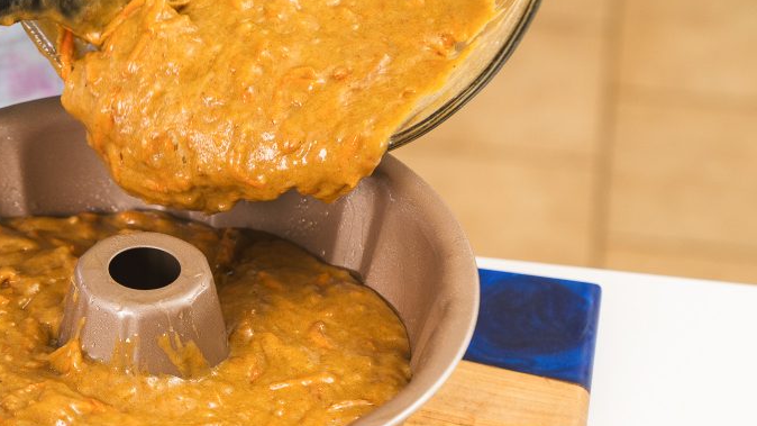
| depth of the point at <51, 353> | 737 mm. |
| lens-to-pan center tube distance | 710 mm. |
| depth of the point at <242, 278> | 795 mm. |
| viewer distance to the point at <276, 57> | 737 mm. |
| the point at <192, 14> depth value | 757 mm. |
